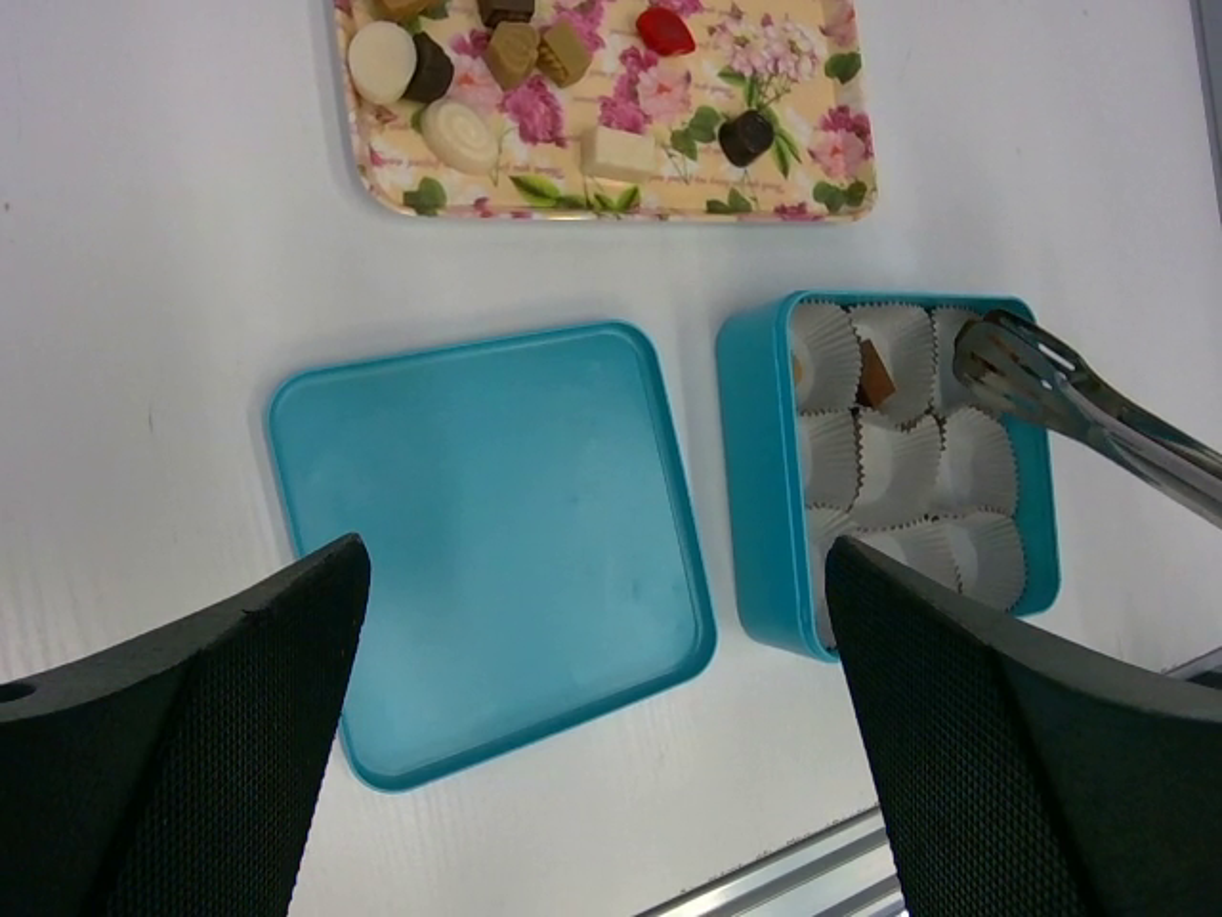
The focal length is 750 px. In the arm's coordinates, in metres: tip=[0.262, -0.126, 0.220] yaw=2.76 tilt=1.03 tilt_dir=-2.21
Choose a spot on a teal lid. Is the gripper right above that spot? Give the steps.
Teal lid: pixel (487, 535)
Where the gripper would land: (416, 545)
Error right in the image ≈ 0.033 m
Error up in the image ≈ 0.004 m
Image right, in the arm's axes = (cos(yaw), sin(yaw)) = (cos(2.76), sin(2.76)) = (-0.928, 0.372)
Image up, in the arm's axes = (-sin(yaw), cos(yaw)) = (-0.372, -0.928)
Move = error right × image right + error up × image up = 0.033 × (-0.928, 0.372) + 0.004 × (-0.372, -0.928) = (-0.032, 0.009) m
Goal = tip + move = (0.262, -0.126) + (-0.032, 0.009) = (0.230, -0.117) m
Length of the move = √((-0.032)² + 0.009²) = 0.033 m
Lined up (within 0.02 m)? 0.033 ≥ 0.02, so no
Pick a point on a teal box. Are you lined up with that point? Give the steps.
Teal box: pixel (760, 478)
Where the gripper would land: (416, 545)
Error right in the image ≈ 0.165 m
Error up in the image ≈ 0.033 m
Image right, in the arm's axes = (cos(yaw), sin(yaw)) = (cos(2.76), sin(2.76)) = (-0.928, 0.372)
Image up, in the arm's axes = (-sin(yaw), cos(yaw)) = (-0.372, -0.928)
Move = error right × image right + error up × image up = 0.165 × (-0.928, 0.372) + 0.033 × (-0.372, -0.928) = (-0.165, 0.031) m
Goal = tip + move = (0.262, -0.126) + (-0.165, 0.031) = (0.097, -0.095) m
Length of the move = √((-0.165)² + 0.031²) = 0.168 m
Lined up (within 0.02 m)? 0.168 ≥ 0.02, so no
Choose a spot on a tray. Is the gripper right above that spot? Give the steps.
Tray: pixel (802, 115)
Where the gripper would land: (416, 545)
Error right in the image ≈ 0.213 m
Error up in the image ≈ 0.249 m
Image right, in the arm's axes = (cos(yaw), sin(yaw)) = (cos(2.76), sin(2.76)) = (-0.928, 0.372)
Image up, in the arm's axes = (-sin(yaw), cos(yaw)) = (-0.372, -0.928)
Move = error right × image right + error up × image up = 0.213 × (-0.928, 0.372) + 0.249 × (-0.372, -0.928) = (-0.290, -0.152) m
Goal = tip + move = (0.262, -0.126) + (-0.290, -0.152) = (-0.028, -0.278) m
Length of the move = √((-0.290)² + (-0.152)²) = 0.327 m
Lined up (within 0.02 m)? 0.327 ≥ 0.02, so no
